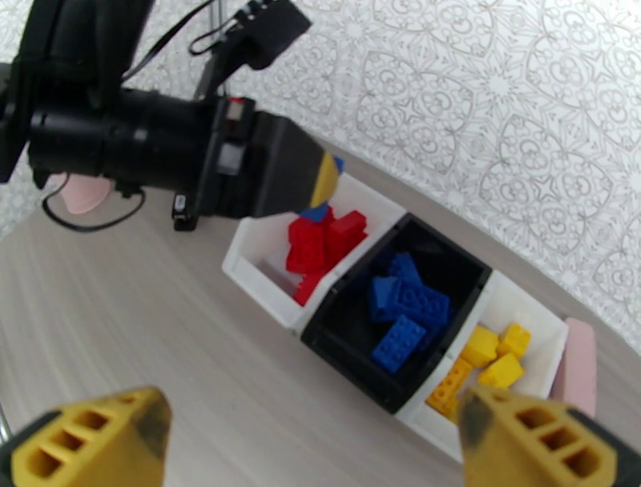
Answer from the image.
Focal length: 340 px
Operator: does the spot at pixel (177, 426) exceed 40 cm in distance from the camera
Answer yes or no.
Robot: no
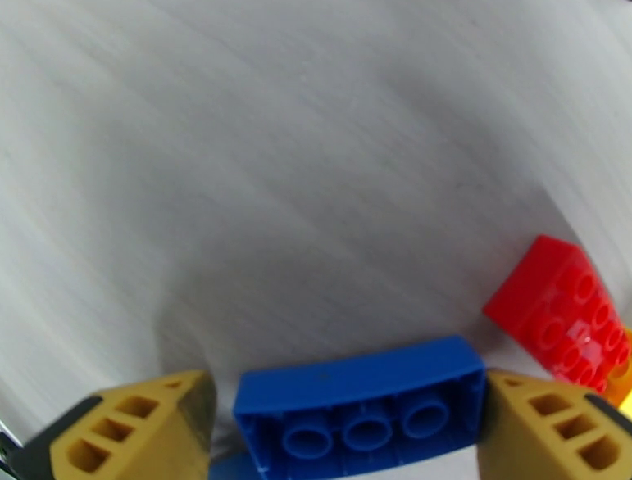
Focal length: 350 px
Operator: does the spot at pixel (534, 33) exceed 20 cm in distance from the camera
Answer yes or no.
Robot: no
